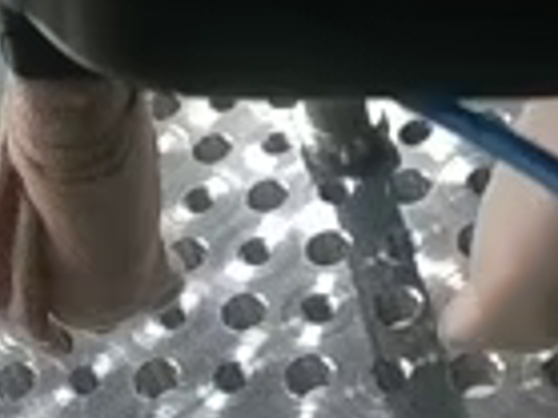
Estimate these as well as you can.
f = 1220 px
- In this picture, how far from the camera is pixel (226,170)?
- 9.7 inches.
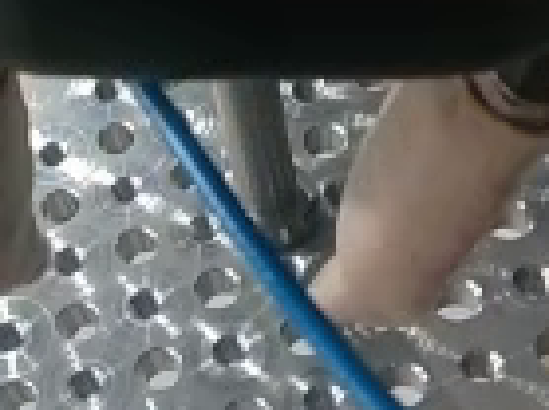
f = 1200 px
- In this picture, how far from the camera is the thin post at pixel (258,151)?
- 8.6 inches.
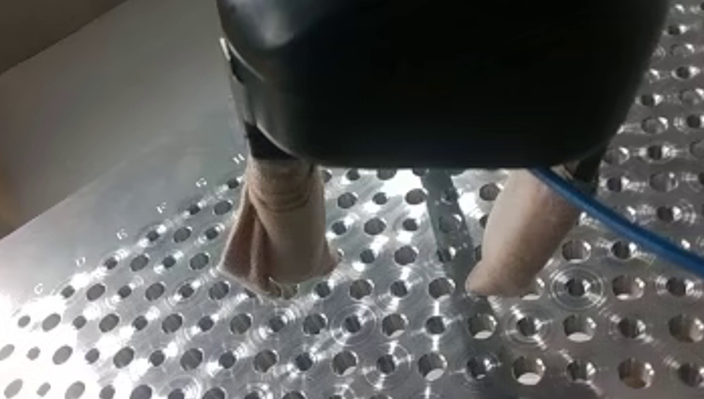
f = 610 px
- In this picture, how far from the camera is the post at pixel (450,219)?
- 8.7 inches.
